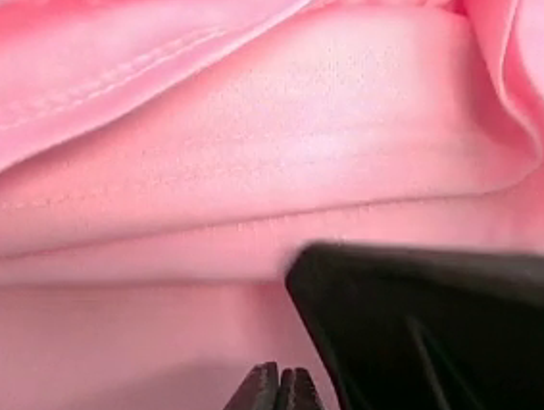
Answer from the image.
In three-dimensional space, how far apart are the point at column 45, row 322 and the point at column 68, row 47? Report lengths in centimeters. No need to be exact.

6

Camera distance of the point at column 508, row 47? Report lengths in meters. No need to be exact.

0.19

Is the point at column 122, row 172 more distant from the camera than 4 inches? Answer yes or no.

Yes.

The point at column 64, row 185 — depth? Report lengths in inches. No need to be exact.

6

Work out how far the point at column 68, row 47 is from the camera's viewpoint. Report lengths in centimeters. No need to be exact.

15

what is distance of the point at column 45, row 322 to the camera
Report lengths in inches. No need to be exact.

7

